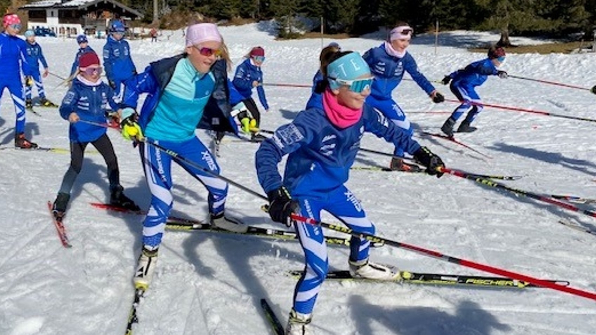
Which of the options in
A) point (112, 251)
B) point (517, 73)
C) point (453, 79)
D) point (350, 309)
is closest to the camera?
point (350, 309)

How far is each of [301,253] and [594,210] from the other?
13.9ft

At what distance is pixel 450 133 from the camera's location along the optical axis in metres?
11.5

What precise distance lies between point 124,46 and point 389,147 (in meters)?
6.97

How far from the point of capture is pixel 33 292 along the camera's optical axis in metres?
4.65

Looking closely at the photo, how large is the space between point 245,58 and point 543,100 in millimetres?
8877

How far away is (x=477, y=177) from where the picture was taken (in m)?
5.57

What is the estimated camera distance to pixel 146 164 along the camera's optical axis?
4.86 m

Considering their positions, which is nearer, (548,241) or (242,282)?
(242,282)

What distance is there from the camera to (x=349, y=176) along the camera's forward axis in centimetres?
874

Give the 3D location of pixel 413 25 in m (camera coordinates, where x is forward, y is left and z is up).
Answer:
(45.54, -9.69, 11.95)

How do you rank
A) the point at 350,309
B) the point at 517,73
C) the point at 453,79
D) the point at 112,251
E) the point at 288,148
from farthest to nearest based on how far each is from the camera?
the point at 517,73
the point at 453,79
the point at 112,251
the point at 350,309
the point at 288,148

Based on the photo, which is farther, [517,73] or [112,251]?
[517,73]

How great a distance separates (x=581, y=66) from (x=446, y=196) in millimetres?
15246

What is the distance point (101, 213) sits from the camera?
21.8ft

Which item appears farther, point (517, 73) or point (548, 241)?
point (517, 73)

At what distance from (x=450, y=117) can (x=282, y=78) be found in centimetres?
1281

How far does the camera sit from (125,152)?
10252 mm

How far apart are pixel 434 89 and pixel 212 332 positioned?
629 cm

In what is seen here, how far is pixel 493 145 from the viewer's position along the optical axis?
11095 millimetres

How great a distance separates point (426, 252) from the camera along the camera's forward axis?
373cm

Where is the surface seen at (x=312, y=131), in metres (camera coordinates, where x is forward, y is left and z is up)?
(3.60, -0.10, 0.24)

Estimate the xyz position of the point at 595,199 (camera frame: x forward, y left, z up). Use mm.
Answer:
(7301, -3982, -430)
